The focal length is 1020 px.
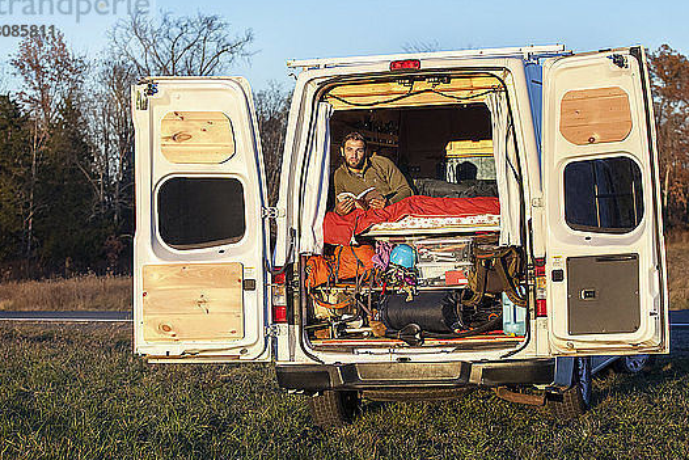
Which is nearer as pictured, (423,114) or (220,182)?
(220,182)

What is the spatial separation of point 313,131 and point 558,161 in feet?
5.86

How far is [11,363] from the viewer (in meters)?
11.6

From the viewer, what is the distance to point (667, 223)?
153 ft

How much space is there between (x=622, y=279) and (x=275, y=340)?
7.74 feet

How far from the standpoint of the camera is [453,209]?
305 inches

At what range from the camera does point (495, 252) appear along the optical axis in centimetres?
702

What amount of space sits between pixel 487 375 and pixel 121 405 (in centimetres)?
339

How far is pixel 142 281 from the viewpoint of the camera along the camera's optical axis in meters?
7.03

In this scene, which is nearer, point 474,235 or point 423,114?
point 474,235

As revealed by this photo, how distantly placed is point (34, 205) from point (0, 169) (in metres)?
1.84

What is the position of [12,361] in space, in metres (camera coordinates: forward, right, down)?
(11.86, -3.84, 1.52)

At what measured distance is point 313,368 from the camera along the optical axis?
22.9ft

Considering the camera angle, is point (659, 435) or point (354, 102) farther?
point (354, 102)

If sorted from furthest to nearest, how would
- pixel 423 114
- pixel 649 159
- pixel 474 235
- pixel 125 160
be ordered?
pixel 125 160 > pixel 423 114 > pixel 474 235 > pixel 649 159

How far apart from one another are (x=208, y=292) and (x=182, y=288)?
0.60ft

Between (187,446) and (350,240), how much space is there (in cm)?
194

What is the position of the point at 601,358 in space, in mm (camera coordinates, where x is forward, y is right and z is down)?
(8395, 2118, 1056)

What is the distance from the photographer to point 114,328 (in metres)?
16.6

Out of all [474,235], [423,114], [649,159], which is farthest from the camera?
[423,114]

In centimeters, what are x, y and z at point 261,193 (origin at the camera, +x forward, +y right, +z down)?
(701, -57, -25)

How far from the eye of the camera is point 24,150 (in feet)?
130

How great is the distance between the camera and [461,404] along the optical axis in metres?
8.51
